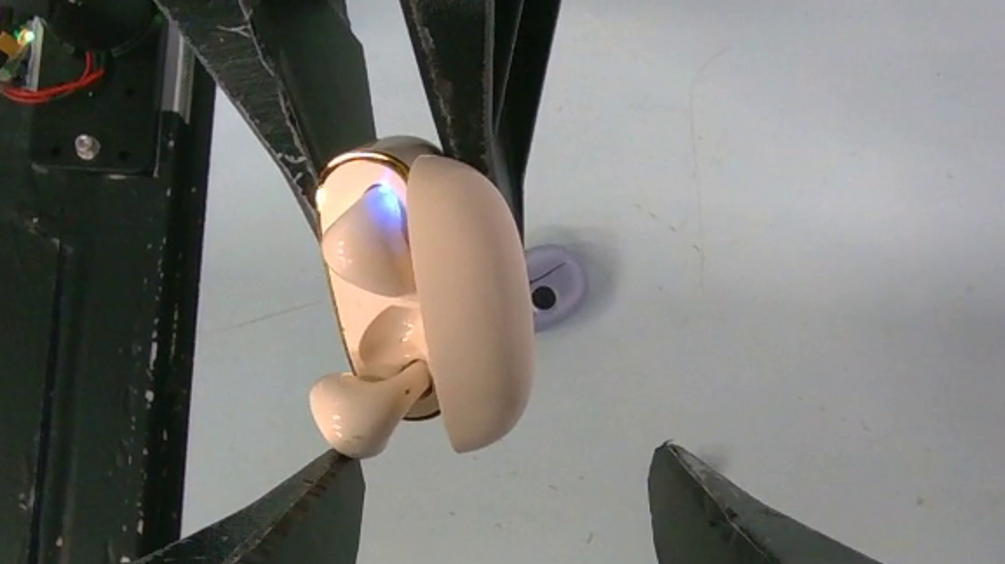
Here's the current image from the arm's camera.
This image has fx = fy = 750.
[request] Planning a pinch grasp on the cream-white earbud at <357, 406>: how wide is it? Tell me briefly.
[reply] About 0.7 in, judging by the image.
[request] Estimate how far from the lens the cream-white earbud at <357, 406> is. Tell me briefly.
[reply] About 5.3 in.
